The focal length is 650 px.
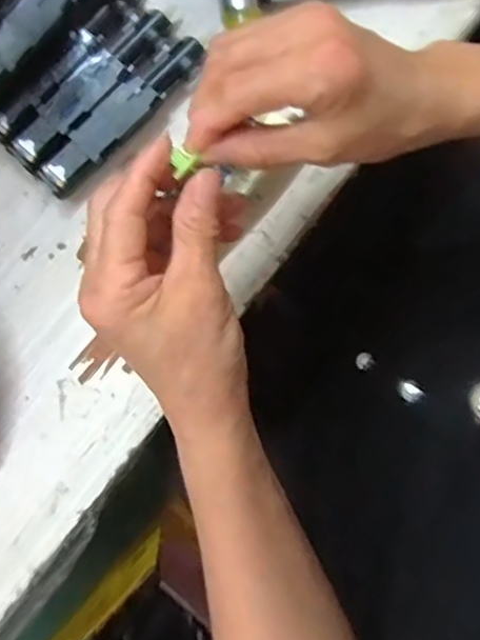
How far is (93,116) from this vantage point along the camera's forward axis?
0.357m

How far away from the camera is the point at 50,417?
375 mm

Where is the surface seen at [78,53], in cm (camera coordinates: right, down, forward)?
(-9.5, -15.7, 35.5)

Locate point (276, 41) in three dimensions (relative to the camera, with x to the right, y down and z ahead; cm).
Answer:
(1.4, -11.1, 24.0)

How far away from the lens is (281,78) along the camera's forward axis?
0.234m

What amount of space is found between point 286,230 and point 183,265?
0.409ft

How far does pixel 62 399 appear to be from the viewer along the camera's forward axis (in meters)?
0.374

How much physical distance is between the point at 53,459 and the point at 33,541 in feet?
0.141

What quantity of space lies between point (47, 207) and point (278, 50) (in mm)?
189

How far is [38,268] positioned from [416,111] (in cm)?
23.1

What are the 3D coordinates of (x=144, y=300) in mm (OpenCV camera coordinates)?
(-38, -10, 259)

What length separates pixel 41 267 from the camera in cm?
37.5

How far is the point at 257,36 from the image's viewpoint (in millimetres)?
244

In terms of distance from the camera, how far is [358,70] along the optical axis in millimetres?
231

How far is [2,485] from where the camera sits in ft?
1.237

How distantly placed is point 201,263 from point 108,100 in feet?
0.494

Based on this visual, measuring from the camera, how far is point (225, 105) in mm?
244
